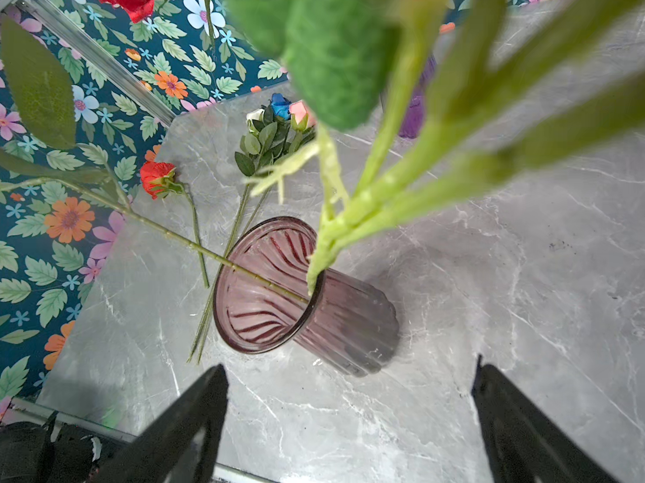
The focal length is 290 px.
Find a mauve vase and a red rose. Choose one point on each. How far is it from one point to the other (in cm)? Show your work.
Mauve vase: pixel (345, 327), depth ≈ 26.7 cm
Red rose: pixel (156, 172), depth ≈ 70.4 cm
Gap in the image plane ≈ 49.9 cm
Depth gap = 70.4 - 26.7 = 43.7 cm
Distance = √(gap in the image plane² + depth gap²) = √(49.9² + 43.7²) = 66.3 cm
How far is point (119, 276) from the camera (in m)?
0.65
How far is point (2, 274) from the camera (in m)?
0.61
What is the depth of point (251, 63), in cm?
74.9
